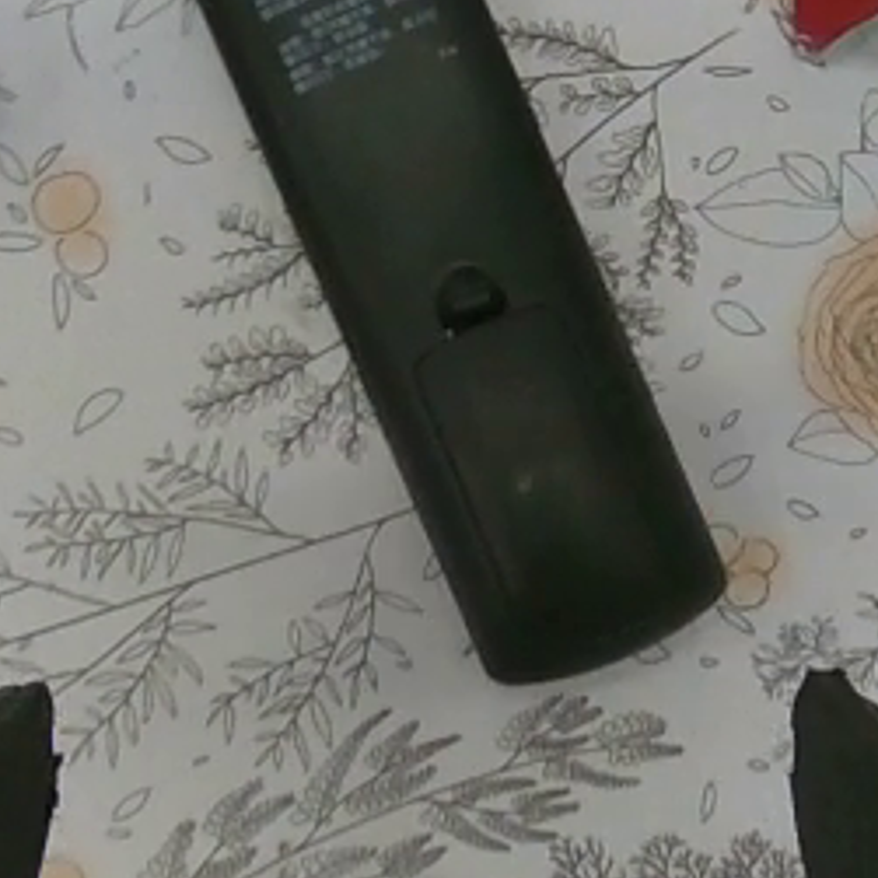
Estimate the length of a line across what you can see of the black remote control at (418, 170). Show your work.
Real size ≈ 4.4 cm
Endpoints: (296, 223), (534, 121)
Apparent size = √((534 − 296)² + (223 − 121)²) = 259 px
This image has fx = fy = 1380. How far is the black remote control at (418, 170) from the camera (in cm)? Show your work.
Distance from the camera = focal length × real size ÷ apparent size = 1380 × 4.4 ÷ 259 = 23.4 cm
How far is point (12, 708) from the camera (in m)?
0.14
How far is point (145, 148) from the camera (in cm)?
25.4
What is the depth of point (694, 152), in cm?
24.8
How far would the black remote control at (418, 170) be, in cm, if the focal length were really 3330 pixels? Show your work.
Distance from the camera = focal length × real size ÷ apparent size = 3330 × 4.4 ÷ 259 = 56.6 cm
